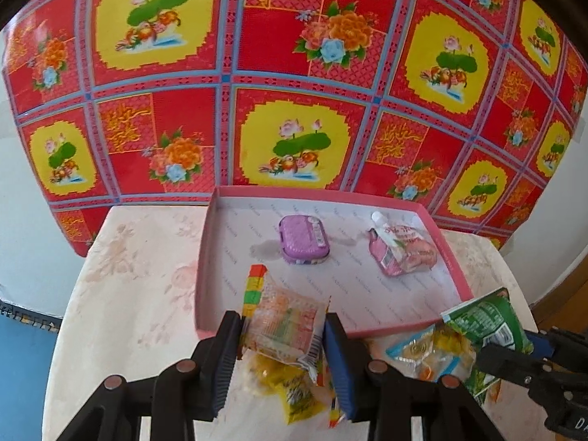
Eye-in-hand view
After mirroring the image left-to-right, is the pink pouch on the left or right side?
left
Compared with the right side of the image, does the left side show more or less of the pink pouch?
less
